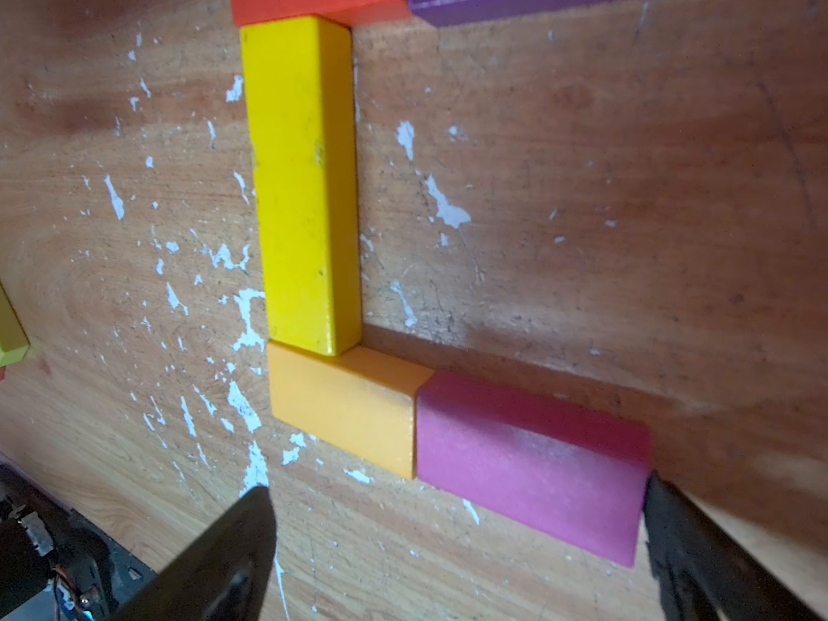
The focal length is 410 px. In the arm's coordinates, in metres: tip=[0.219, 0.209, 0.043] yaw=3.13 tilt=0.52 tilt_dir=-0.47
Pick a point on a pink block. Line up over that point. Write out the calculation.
Pink block: pixel (547, 460)
Going straight down, the gripper lands at: (491, 463)
Error right in the image: about 0.015 m
Error up in the image: about 0.006 m
Image right, in the arm's axes = (cos(yaw), sin(yaw)) = (cos(3.13), sin(3.13)) = (-1.000, 0.012)
Image up, in the arm's axes = (-sin(yaw), cos(yaw)) = (-0.012, -1.000)
Move = error right * image right + error up * image up = 0.015 * (-1.000, 0.012) + 0.006 * (-0.012, -1.000) = (-0.015, -0.006) m
Target = tip + move = (0.219, 0.209) + (-0.015, -0.006) = (0.204, 0.203) m
Length of the move = sqrt((-0.015)^2 + (-0.006)^2) = 0.016 m
Already lined up (within 0.02 m)? 0.016 < 0.02, so yes
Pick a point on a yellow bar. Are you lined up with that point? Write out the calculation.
Yellow bar: pixel (297, 54)
Going straight down, the gripper lands at: (491, 463)
Error right in the image: about -0.058 m
Error up in the image: about 0.099 m
Image right, in the arm's axes = (cos(yaw), sin(yaw)) = (cos(3.13), sin(3.13)) = (-1.000, 0.012)
Image up, in the arm's axes = (-sin(yaw), cos(yaw)) = (-0.012, -1.000)
Move = error right * image right + error up * image up = -0.058 * (-1.000, 0.012) + 0.099 * (-0.012, -1.000) = (0.057, -0.100) m
Target = tip + move = (0.219, 0.209) + (0.057, -0.100) = (0.276, 0.109) m
Length of the move = sqrt(0.057^2 + (-0.100)^2) = 0.115 m
Lined up (within 0.02 m)? 0.115 >= 0.02, so no
